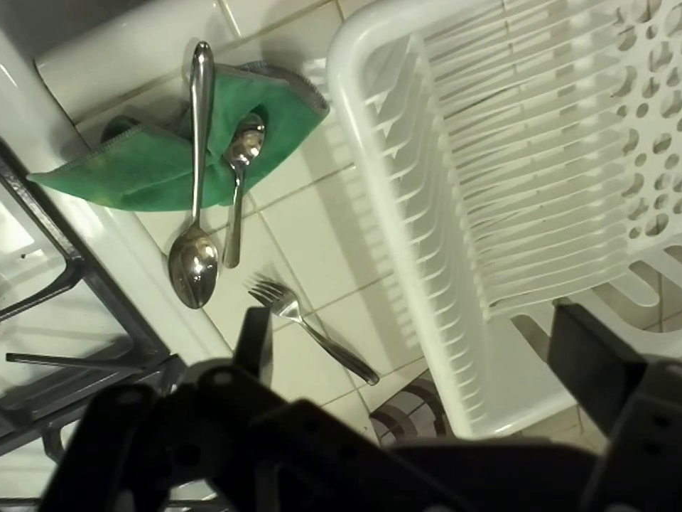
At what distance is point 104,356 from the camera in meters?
0.468

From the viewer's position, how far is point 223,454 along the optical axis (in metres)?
0.114

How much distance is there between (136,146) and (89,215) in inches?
3.39

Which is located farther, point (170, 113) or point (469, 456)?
point (170, 113)

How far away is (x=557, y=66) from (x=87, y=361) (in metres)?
0.429

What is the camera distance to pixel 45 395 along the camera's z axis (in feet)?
1.442

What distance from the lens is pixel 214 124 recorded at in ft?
1.102

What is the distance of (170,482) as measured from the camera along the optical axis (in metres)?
0.111

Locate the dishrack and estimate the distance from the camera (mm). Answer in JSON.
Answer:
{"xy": [389, 214], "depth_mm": 301}

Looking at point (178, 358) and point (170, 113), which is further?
point (178, 358)

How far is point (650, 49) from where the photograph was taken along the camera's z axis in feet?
1.387

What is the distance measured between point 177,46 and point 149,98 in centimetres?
3.8

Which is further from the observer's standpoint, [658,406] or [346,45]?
[346,45]

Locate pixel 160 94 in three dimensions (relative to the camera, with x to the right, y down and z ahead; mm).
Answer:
(-118, -106, 337)

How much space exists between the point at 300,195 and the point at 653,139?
1.028ft

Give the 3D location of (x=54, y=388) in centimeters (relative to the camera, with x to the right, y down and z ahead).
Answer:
(-25.1, 11.6, 44.4)

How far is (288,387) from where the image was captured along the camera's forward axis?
503 mm

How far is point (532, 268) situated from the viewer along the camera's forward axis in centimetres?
48.6
